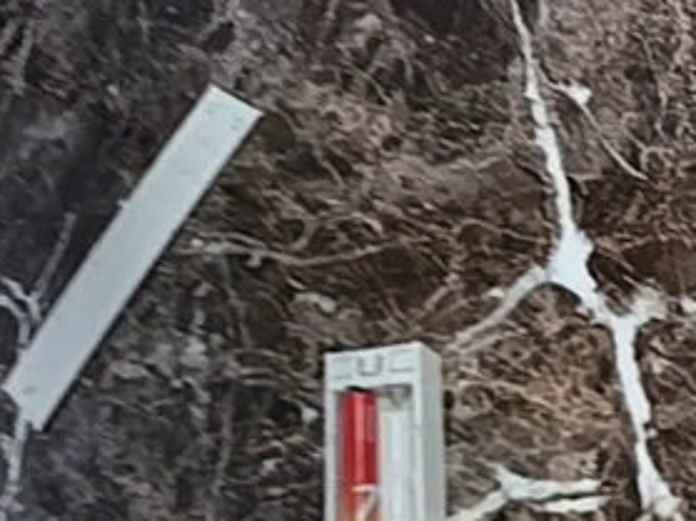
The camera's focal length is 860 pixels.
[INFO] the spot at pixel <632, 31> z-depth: 265 millimetres
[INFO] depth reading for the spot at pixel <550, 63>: 274 millimetres
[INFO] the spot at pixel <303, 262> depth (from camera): 289 millimetres
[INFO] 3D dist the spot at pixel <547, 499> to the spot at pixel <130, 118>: 230 millimetres
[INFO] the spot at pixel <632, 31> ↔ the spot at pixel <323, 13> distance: 120 millimetres
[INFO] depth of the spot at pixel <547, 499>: 228 millimetres
